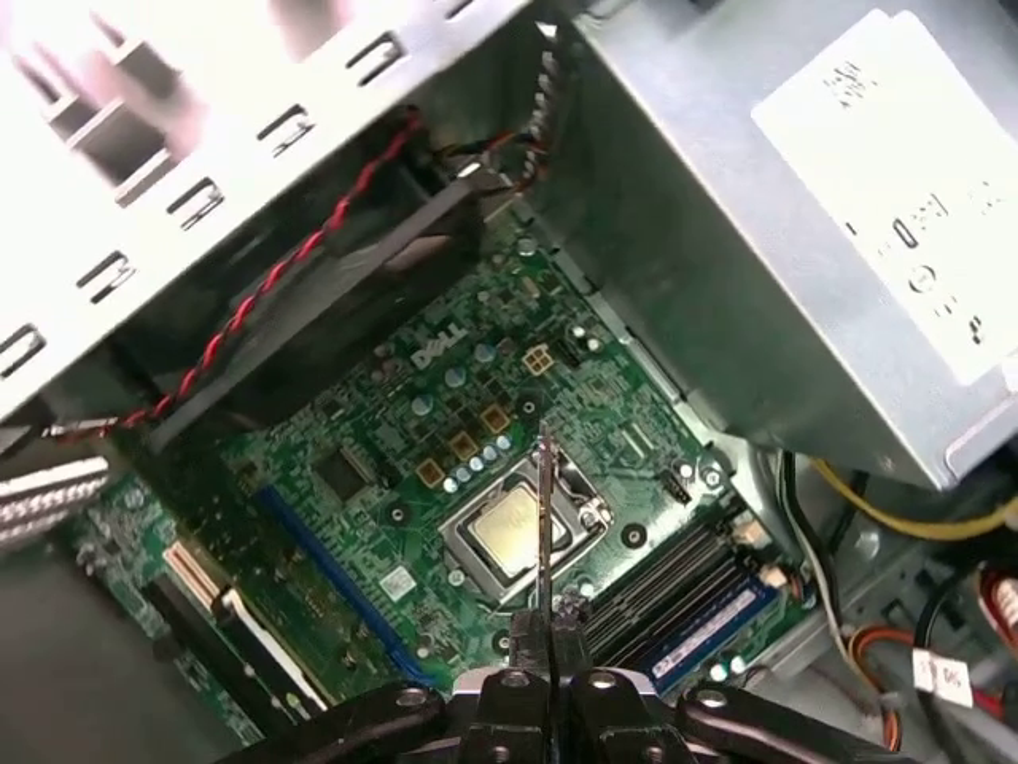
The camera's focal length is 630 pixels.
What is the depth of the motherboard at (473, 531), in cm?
28.1
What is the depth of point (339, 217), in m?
0.13
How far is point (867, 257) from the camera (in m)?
0.14
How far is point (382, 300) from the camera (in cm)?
17.5
